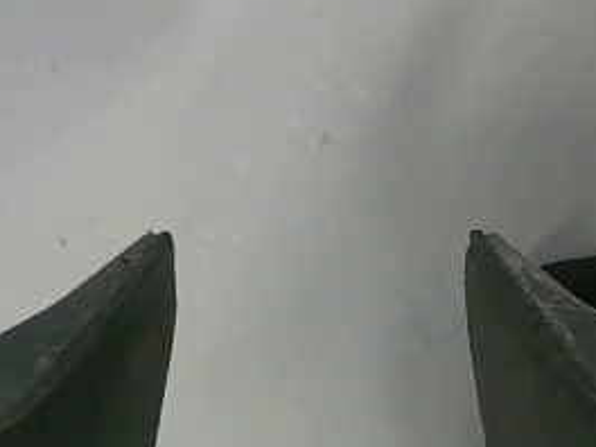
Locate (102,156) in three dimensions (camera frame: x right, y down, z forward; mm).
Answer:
(-50, -17, 224)

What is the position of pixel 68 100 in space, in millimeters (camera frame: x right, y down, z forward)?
(-57, -31, 217)

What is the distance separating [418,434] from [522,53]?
0.404 feet

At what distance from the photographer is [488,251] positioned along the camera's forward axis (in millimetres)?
136

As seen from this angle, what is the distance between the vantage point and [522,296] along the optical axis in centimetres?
11.2

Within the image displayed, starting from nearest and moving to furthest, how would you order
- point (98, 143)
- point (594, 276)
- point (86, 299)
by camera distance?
point (86, 299) → point (98, 143) → point (594, 276)

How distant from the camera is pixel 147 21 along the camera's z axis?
215 millimetres

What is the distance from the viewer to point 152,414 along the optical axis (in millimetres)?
134

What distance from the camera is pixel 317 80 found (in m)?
0.232

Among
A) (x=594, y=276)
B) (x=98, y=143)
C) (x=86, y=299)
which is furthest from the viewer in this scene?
(x=594, y=276)

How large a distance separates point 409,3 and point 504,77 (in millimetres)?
37

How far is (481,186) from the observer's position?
258 millimetres

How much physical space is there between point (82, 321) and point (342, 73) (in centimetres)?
14.3

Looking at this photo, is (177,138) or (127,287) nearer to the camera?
(127,287)

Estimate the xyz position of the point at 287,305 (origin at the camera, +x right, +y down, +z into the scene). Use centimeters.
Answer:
(-0.3, 2.3, 25.4)

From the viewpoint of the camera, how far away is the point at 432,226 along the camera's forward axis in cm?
25.8

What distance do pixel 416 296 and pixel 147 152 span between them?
0.092 m

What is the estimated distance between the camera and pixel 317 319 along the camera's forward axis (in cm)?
25.8

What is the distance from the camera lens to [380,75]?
23.7 centimetres

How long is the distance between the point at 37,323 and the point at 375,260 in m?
0.160

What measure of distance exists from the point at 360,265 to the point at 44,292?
87 mm

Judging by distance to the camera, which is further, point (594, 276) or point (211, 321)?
point (594, 276)

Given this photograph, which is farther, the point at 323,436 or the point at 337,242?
the point at 323,436
